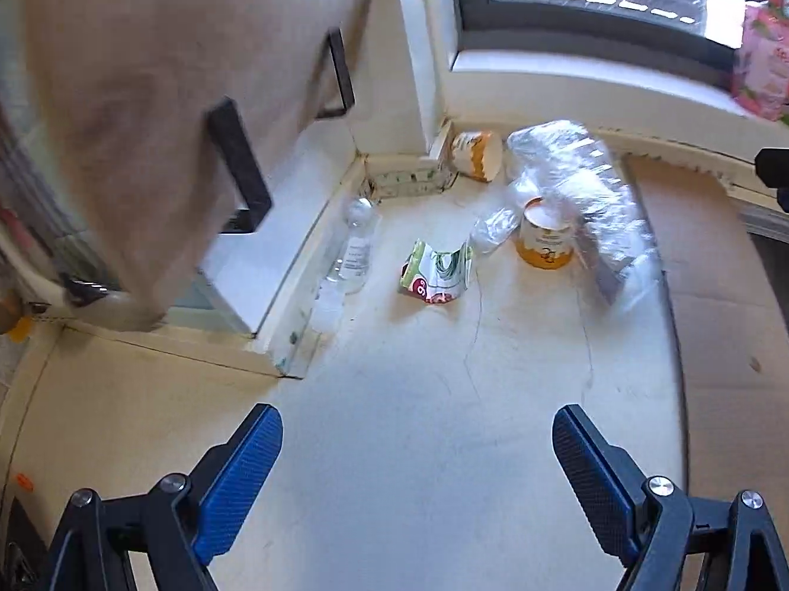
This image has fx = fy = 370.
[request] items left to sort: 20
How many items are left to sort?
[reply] There are 20 items left to sort.
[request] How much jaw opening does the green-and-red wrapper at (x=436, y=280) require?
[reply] Close to 6.1 cm.
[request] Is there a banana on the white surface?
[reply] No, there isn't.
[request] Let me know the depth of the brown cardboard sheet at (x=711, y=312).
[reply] 25.8 cm.
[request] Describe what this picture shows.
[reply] A two-fingered gripper is over a pale surface with cups, a bottle, a wrapper and clear plastic near the corner, next to a wooden-looking panel with dark handles.
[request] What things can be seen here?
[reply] A clear plastic bottle, a crumpled wrapper, two orange-and-white cups, clear plastic packaging, a pink packet, a cardboard sheet and gripper fingers on a white surface.
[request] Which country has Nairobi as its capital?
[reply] Nairobi is the capital of Kenya.
